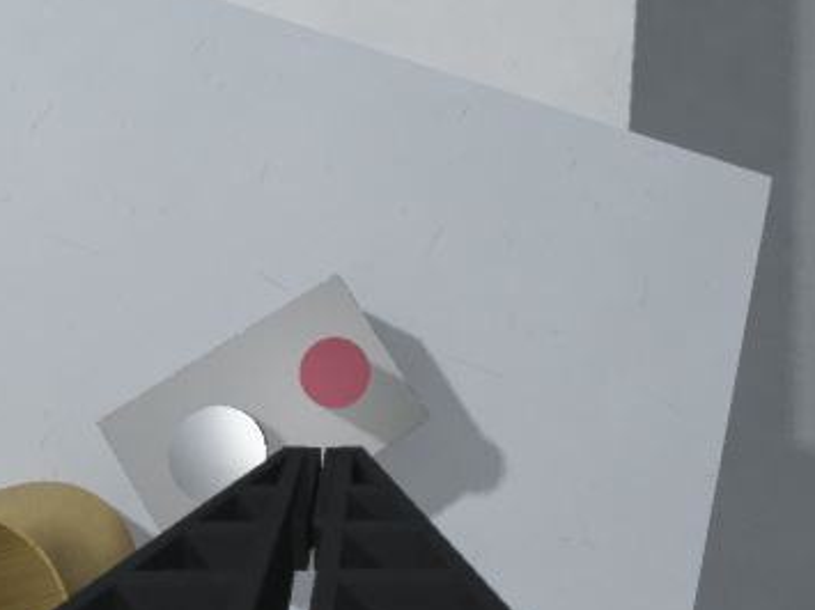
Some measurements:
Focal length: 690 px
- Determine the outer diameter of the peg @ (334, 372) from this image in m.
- 0.023 metres
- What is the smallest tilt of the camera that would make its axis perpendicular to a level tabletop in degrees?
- 11 deg
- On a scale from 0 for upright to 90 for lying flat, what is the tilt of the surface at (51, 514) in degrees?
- 0 deg
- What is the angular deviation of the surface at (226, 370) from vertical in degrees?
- 90 deg
